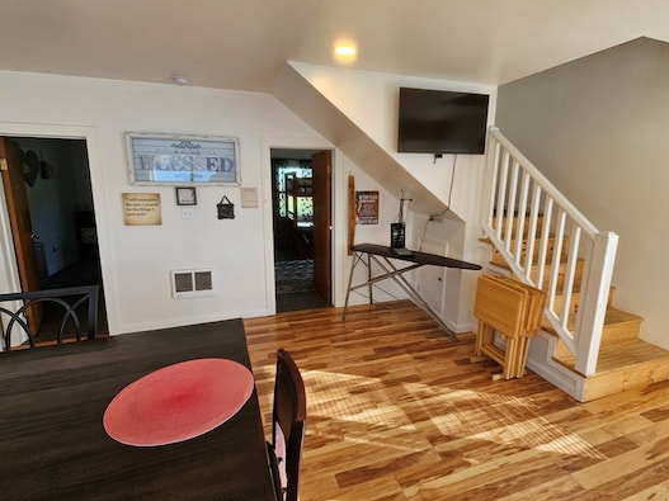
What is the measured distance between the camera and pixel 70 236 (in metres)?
6.21

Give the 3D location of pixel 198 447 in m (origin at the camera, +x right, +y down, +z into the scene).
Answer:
(-0.38, 0.56, 0.98)

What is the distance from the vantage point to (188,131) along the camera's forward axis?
3263mm

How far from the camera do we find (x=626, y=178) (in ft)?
8.97

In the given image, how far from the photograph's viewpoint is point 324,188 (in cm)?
398

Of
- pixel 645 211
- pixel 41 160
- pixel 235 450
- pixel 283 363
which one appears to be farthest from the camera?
pixel 41 160

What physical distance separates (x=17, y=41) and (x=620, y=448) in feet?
14.2

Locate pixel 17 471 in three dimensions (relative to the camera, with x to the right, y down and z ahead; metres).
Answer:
(-0.82, 0.57, 0.92)

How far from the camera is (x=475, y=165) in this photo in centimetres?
311

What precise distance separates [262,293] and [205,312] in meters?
0.61

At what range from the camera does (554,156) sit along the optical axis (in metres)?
3.37

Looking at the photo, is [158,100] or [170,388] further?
[158,100]

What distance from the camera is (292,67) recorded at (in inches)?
98.0

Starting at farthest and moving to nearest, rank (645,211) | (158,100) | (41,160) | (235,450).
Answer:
(41,160) → (158,100) → (645,211) → (235,450)

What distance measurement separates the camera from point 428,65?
2.49 meters

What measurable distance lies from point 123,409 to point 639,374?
3.20 meters

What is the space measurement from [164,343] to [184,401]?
1.54ft

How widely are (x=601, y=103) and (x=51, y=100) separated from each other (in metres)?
4.65

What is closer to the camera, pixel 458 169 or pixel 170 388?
pixel 170 388

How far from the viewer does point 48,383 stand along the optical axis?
50.6 inches

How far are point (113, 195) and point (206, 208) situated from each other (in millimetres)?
786

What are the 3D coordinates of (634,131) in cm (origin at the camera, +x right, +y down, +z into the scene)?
(242, -96, 267)

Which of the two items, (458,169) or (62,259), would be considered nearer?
(458,169)
